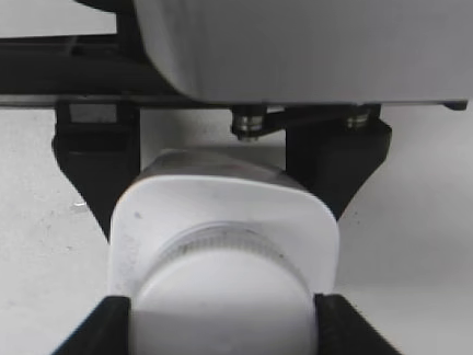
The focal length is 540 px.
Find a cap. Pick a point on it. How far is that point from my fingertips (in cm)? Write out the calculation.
Where the fingertips would meet: pixel (224, 338), depth ≈ 12.1 cm
Cap: pixel (223, 350), depth ≈ 10.6 cm
Forward = object depth - fingertip depth = 10.6 - 12.1 = -1.5 cm
Right of the fingertips ≈ 0.0 cm
Down from the fingertips ≈ -0.1 cm
Straight-line distance = √(forward² + right² + down²) = √((-1.5)² + 0.0² + (-0.1)²) = 1.5 cm
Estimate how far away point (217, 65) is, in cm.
7.9
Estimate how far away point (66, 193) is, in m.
0.215
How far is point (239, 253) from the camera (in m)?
0.104
